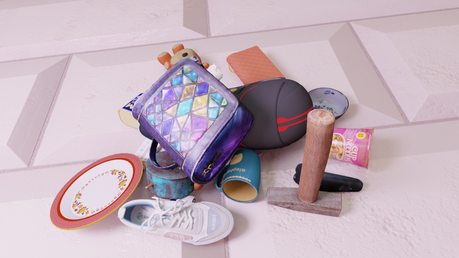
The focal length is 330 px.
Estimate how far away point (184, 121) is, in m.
0.625
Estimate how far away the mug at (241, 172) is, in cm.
76.0
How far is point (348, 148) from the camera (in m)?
0.731
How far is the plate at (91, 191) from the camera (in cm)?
76.3
